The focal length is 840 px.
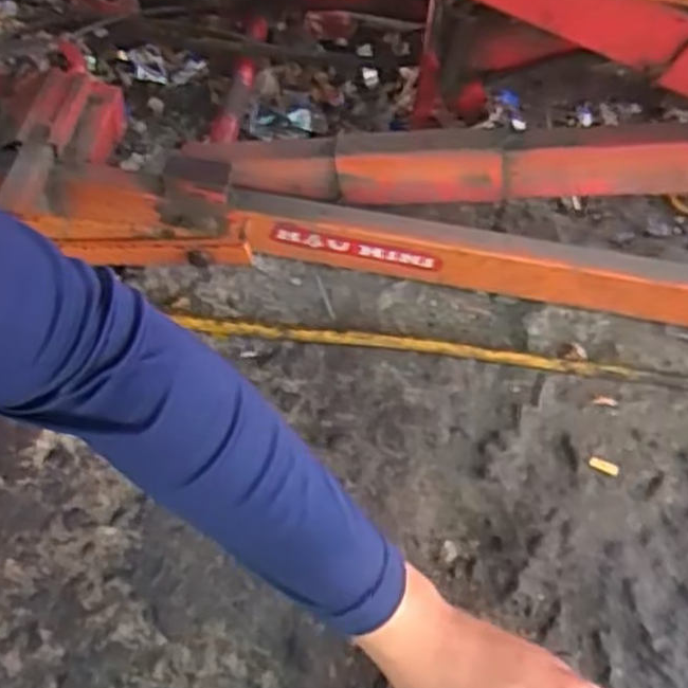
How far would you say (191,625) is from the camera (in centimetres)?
67.0

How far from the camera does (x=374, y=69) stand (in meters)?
0.961

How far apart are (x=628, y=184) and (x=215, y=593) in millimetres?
496

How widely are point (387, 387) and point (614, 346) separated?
23.2 centimetres

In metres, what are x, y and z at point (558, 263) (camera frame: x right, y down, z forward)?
(0.202, -0.077, 0.804)

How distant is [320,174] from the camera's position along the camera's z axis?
31.06 inches

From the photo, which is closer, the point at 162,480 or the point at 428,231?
the point at 162,480

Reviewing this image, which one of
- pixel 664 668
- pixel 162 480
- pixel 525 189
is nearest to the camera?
pixel 162 480

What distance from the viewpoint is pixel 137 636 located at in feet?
2.169

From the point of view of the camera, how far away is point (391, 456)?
0.768 m

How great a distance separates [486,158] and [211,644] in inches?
18.39

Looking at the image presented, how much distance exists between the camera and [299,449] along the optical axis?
1.438 ft

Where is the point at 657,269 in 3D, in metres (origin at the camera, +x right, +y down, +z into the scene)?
(0.295, -0.071, 0.806)

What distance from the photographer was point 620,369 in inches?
32.78

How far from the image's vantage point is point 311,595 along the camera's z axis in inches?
17.41

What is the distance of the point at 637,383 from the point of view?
83.0 cm

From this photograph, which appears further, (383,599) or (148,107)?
(148,107)

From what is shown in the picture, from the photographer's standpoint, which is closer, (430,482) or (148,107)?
(430,482)

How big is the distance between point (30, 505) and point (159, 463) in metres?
0.349

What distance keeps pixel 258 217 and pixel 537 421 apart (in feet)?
1.069

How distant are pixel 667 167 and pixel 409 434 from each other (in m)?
0.325

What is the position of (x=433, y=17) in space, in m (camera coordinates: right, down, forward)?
(0.092, -0.336, 0.854)

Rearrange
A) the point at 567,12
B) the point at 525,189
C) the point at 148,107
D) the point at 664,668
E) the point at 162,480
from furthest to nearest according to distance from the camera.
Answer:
the point at 148,107 > the point at 525,189 > the point at 664,668 > the point at 567,12 > the point at 162,480
